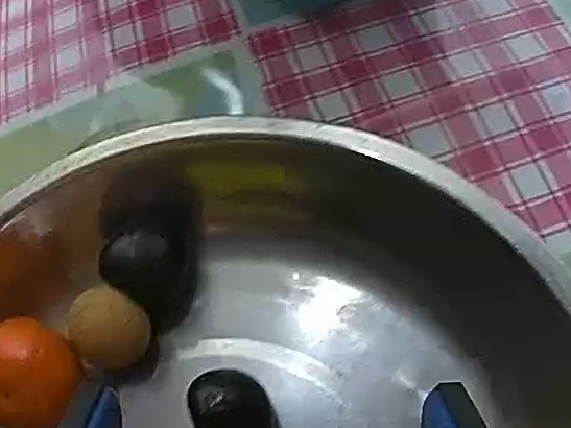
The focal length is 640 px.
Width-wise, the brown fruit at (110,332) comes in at 3 centimetres.
